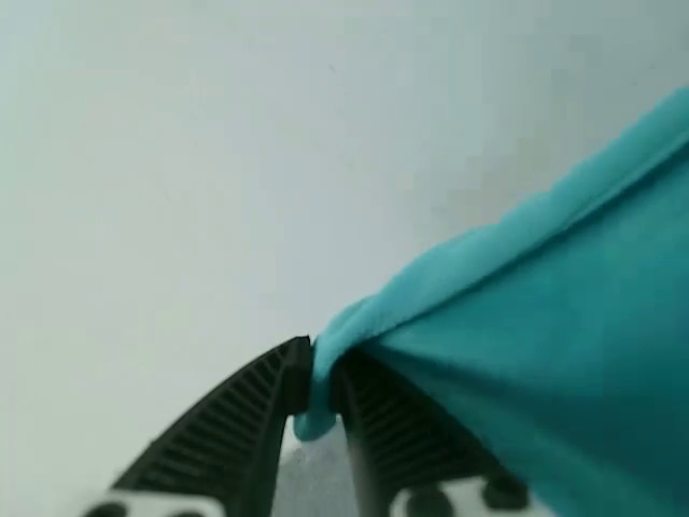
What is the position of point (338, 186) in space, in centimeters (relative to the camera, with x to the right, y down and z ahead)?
(-0.2, -4.1, 27.3)

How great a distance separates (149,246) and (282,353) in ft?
0.582

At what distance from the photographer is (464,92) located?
0.262 m

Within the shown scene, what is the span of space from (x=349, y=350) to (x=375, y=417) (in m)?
0.030

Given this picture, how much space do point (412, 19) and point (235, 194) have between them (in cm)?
12.8

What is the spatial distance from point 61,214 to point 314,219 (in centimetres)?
13.3

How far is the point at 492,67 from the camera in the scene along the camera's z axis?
0.258m

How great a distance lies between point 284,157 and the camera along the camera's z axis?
0.852 ft

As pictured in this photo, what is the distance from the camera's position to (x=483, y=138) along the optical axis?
277 millimetres

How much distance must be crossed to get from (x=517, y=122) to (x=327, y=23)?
118mm

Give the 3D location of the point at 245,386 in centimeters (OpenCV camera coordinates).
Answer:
(-2.1, 2.7, 10.6)

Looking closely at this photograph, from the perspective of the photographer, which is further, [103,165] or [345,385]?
[103,165]

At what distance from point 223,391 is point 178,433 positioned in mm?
14

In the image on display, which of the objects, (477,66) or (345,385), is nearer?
(345,385)

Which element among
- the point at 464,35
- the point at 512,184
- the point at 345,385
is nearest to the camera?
the point at 345,385

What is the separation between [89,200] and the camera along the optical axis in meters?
0.255

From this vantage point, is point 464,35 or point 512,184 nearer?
point 464,35

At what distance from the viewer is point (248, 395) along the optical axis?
4.05 inches

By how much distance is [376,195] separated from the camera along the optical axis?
27.9 cm

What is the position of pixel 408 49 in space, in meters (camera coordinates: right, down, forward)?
(0.034, -0.108, 0.250)

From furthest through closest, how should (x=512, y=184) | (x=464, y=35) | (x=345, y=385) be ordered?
(x=512, y=184) > (x=464, y=35) > (x=345, y=385)

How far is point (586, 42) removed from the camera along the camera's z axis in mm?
262

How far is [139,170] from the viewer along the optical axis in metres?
0.253
